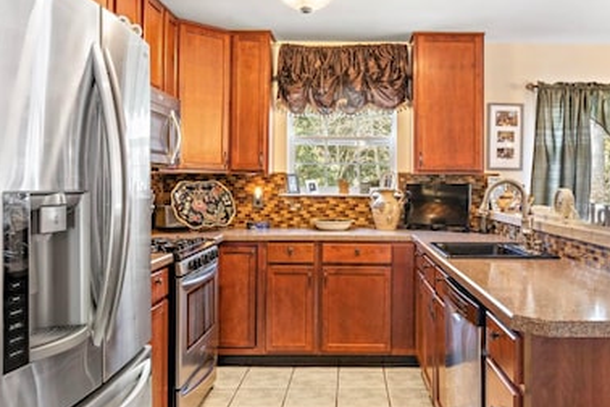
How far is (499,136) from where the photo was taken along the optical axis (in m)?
4.52

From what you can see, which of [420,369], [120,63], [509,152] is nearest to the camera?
[120,63]

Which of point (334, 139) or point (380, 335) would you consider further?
point (334, 139)

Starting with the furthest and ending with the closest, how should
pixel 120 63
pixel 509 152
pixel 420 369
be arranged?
pixel 509 152 → pixel 420 369 → pixel 120 63

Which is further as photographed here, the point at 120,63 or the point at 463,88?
the point at 463,88

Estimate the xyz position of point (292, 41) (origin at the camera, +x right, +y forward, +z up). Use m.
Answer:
(-0.09, 4.60, 1.33)

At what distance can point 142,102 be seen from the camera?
1.92 m

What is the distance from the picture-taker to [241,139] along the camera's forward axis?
4324mm

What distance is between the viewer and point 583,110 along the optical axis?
14.5 feet

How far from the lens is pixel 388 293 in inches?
155

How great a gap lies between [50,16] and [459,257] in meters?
2.20

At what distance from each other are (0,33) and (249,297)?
9.59 feet

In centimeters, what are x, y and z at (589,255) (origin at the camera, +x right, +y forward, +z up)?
(124, 233, -23)

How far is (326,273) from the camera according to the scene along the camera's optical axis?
396 centimetres

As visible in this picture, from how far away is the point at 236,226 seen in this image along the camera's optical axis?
458 cm

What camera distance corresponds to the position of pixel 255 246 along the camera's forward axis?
157 inches

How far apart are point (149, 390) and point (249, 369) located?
6.73 ft

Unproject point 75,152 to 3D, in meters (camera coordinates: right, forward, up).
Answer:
(-0.58, 1.48, 0.13)

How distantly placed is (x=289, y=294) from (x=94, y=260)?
2498 mm

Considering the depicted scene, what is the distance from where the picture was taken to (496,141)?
14.8 feet

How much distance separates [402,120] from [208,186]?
65.4 inches

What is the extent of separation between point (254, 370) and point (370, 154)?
198 centimetres
